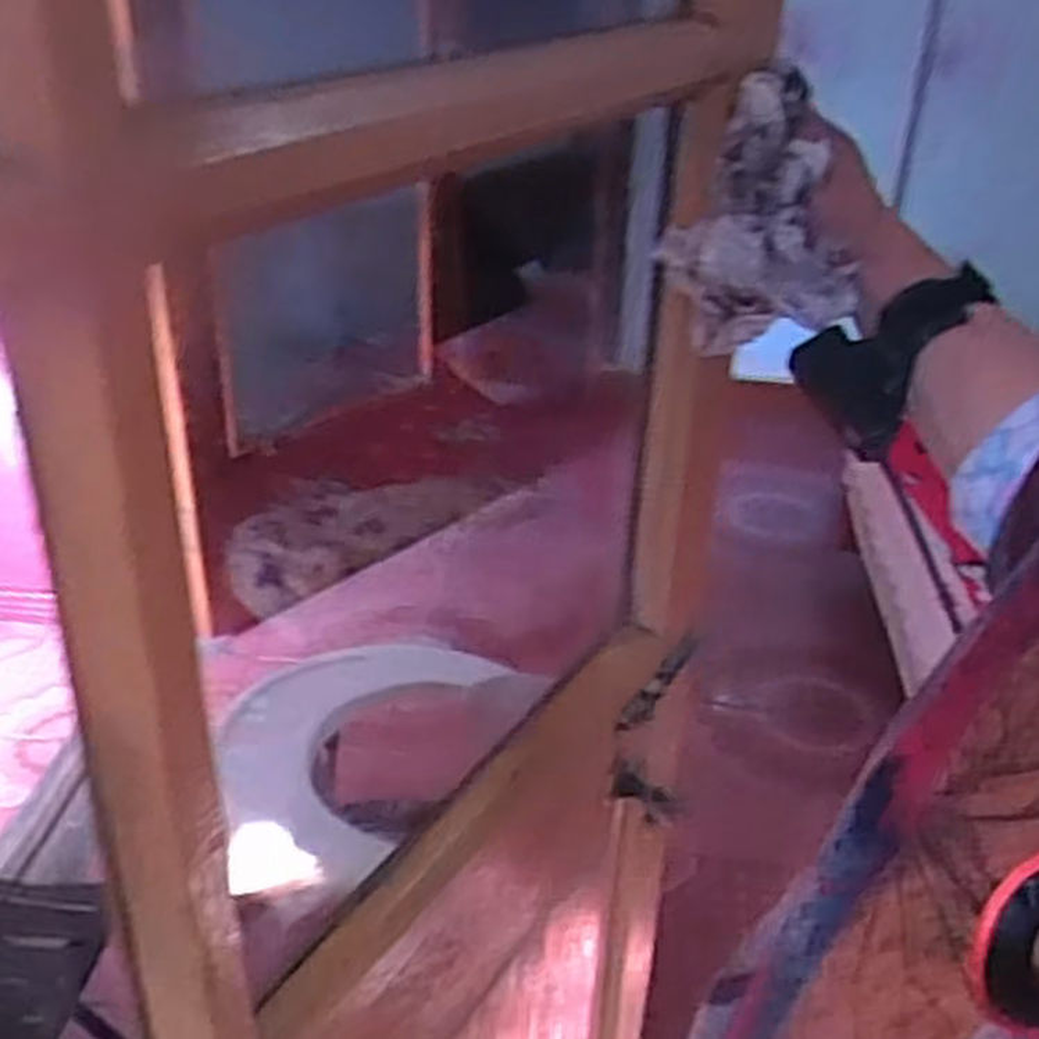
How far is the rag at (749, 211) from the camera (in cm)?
60.2
